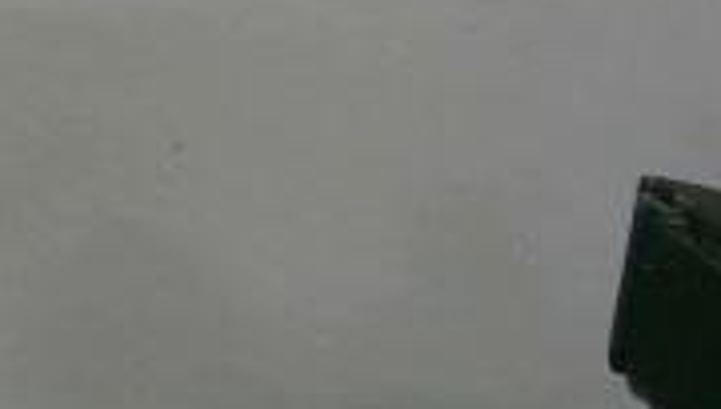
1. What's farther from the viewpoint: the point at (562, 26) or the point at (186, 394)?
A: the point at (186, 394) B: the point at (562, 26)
B
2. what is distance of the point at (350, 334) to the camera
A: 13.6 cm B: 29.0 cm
A
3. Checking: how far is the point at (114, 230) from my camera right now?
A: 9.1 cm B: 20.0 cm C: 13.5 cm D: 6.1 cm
C
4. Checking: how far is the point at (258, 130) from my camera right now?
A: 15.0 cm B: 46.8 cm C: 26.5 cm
A
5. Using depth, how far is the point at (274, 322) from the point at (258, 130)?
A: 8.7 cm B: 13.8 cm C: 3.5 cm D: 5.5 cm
C
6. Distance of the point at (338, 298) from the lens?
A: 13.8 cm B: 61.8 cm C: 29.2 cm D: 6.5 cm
A
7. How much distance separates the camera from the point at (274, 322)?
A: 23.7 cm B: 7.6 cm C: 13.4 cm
C
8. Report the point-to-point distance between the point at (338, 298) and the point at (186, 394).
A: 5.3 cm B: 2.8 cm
B
